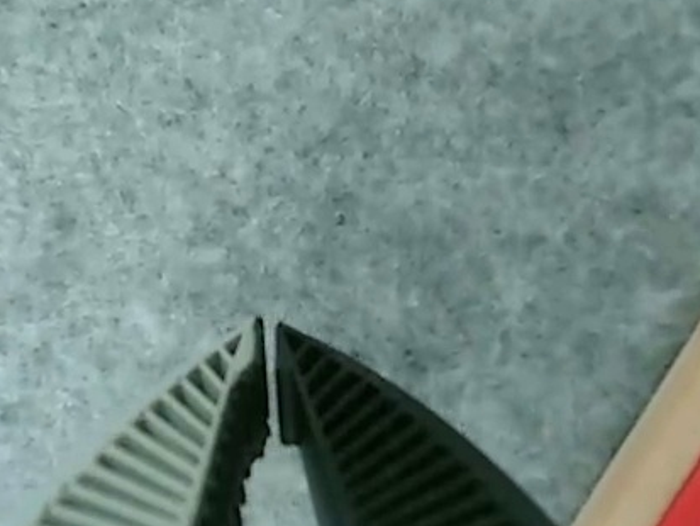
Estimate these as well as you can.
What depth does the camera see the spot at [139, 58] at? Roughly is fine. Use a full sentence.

The spot at [139, 58] appears at a camera distance of 15 centimeters.

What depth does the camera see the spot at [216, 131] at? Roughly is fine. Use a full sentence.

The spot at [216, 131] appears at a camera distance of 15 centimeters.

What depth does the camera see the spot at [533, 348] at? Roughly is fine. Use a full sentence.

The spot at [533, 348] appears at a camera distance of 15 centimeters.

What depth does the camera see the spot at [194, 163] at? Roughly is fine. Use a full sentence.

The spot at [194, 163] appears at a camera distance of 15 centimeters.

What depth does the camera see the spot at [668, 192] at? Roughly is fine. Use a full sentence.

The spot at [668, 192] appears at a camera distance of 15 centimeters.

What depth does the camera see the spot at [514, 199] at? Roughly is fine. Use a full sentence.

The spot at [514, 199] appears at a camera distance of 15 centimeters.

